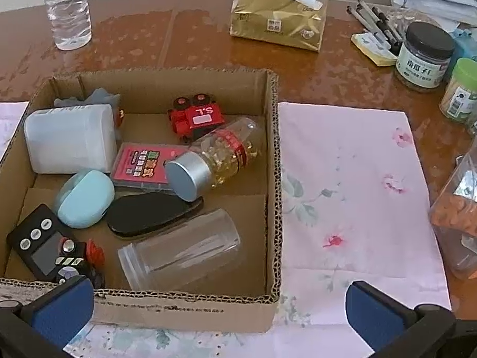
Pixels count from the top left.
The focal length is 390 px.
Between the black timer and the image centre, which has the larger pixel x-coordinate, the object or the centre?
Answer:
The centre
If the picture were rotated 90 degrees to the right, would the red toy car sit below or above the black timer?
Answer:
Below
